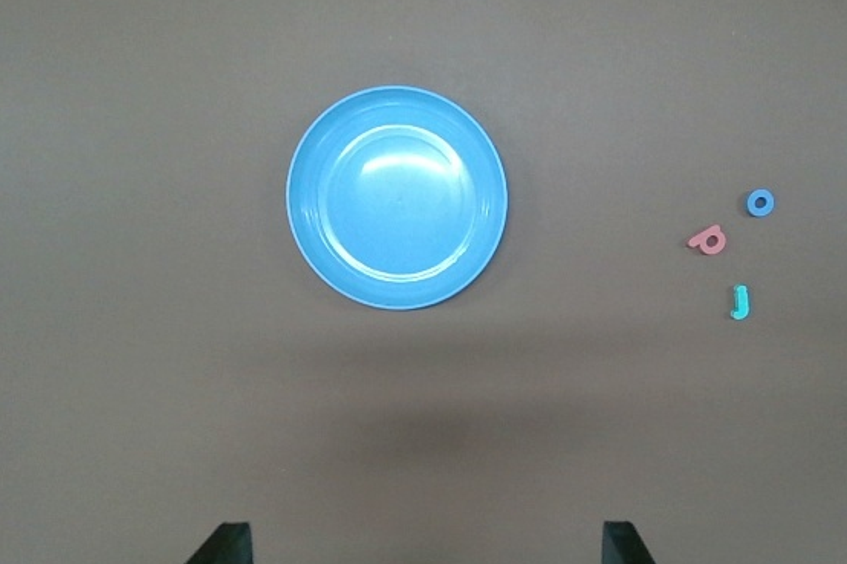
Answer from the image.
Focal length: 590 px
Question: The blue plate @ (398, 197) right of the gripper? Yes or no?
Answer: no

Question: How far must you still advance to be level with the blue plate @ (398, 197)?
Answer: That'd be 39.9 cm.

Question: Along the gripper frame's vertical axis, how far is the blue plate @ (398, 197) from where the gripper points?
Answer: Move 13.3 cm up.

